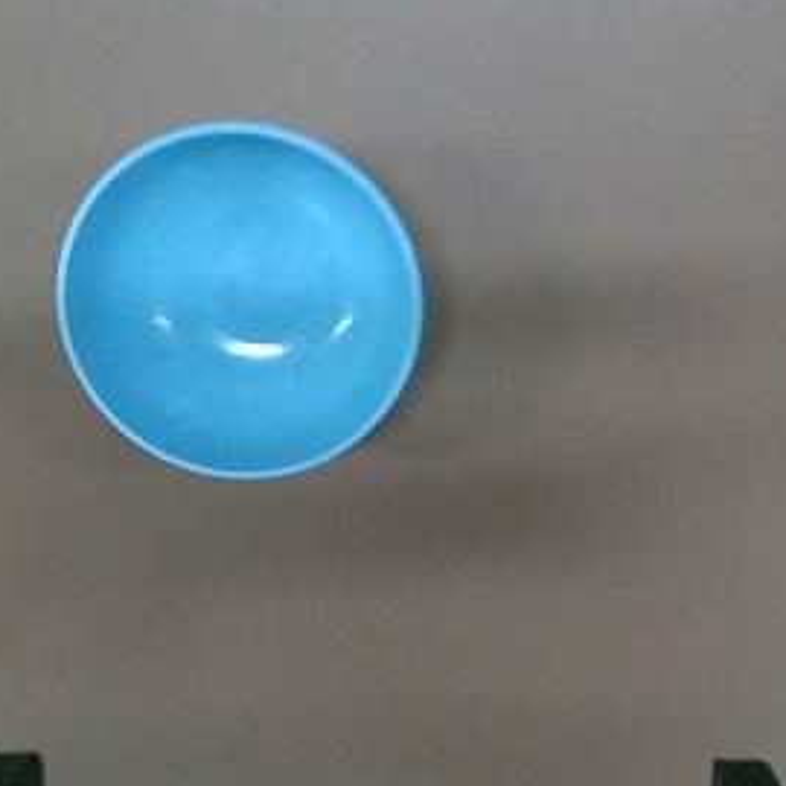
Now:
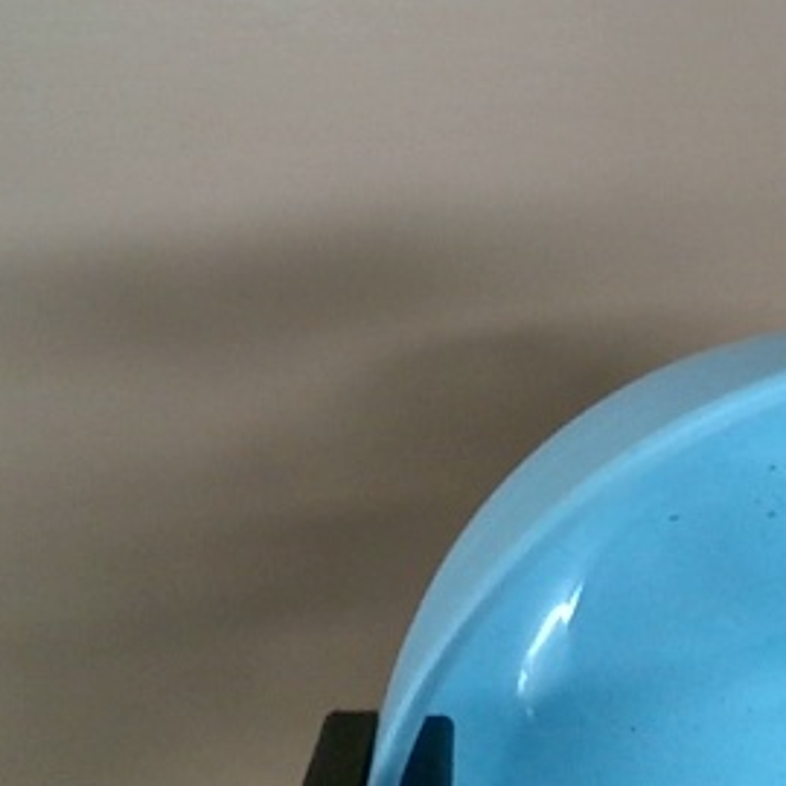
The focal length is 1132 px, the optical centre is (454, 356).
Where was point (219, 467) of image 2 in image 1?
[537, 300]
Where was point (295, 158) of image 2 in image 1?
[606, 112]
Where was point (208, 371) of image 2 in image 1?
[538, 239]
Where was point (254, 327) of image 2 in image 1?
[569, 214]
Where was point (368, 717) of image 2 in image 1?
on the gripper
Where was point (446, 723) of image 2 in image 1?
on the gripper
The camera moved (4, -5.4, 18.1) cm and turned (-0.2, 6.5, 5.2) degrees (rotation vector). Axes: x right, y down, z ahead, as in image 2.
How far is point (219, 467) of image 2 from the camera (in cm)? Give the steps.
Match in image 1: (537, 300)
Lens distortion: small
Corrected for the turn = (537, 300) rotated by (0.2, -6.5, -5.2) degrees = (403, 295)
Parallax in x = 403 - 219 = 184 px
Pixels from centre = 403 - 454 = -51 px
Depth = (focal length * move right - pixels from centre * move ahead) / parallax = (1132 * 4 - (-51) * 18.1) / 184 = (4528 - (-923.1)) / 184 = 5451.1 / 184 = 29.6 cm
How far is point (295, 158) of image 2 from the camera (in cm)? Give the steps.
Match in image 1: (606, 112)
Lens distortion: small
Corrected for the turn = (606, 112) rotated by (0.2, -6.5, -5.2) degrees = (454, 103)
Parallax in x = 454 - 295 = 159 px
Pixels from centre = 454 - 454 = 0 px
Depth = (focal length * move right - pixels from centre * move ahead) / parallax = (1132 * 4 - 0 * 18.1) / 159 = (4528 - 0) / 159 = 4528 / 159 = 28.5 cm
